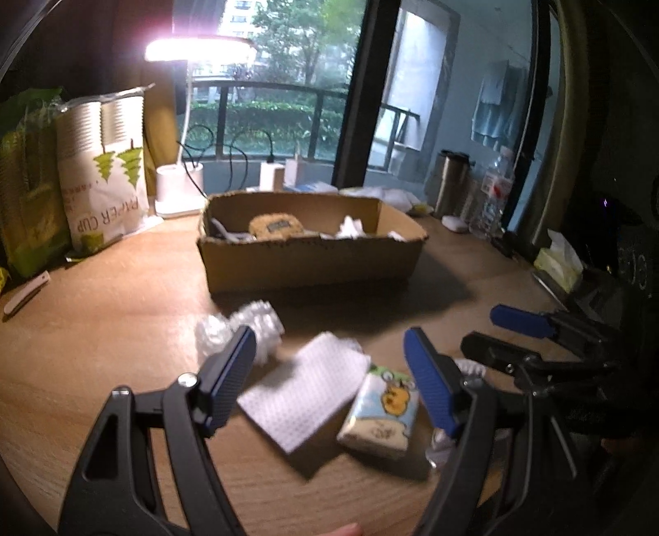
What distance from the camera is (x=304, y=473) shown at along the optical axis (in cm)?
12.2

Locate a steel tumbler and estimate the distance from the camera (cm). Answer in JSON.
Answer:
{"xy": [451, 185], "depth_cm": 52.2}

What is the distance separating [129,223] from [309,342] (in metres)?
0.319

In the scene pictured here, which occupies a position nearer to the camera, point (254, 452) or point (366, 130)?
point (254, 452)

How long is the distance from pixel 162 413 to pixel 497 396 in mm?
109

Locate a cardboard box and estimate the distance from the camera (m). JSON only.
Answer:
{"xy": [313, 259], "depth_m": 0.253}

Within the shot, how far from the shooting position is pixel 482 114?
56.29 inches

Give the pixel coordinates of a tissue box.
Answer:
[558, 259]

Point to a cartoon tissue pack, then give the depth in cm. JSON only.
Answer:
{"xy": [381, 416], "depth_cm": 14.3}

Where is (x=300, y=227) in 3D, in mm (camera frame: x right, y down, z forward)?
(-30, -41, 270)

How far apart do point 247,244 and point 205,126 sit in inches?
18.37

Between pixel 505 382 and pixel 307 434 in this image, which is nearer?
pixel 307 434

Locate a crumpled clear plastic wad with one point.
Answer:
(262,321)

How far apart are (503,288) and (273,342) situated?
0.381 m

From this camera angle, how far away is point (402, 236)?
0.346m

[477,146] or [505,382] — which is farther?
[477,146]

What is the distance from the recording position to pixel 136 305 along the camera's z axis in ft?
0.669

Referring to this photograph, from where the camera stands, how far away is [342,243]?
250mm

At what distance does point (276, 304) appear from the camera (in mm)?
250

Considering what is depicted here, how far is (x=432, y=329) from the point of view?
25.6 centimetres

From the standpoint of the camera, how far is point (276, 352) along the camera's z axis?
8.03 inches

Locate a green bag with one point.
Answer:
(29,185)

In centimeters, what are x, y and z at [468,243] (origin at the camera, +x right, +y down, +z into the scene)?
(30.0, -4.9, 47.9)
